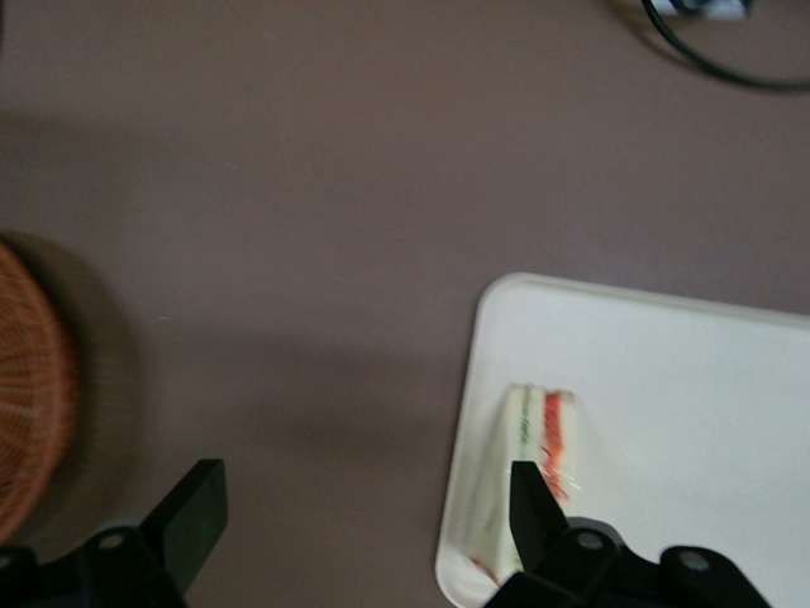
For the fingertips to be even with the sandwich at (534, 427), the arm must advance 0.18 meters.
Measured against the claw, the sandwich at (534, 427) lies right.
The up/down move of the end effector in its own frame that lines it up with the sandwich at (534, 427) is 0.06 meters down.
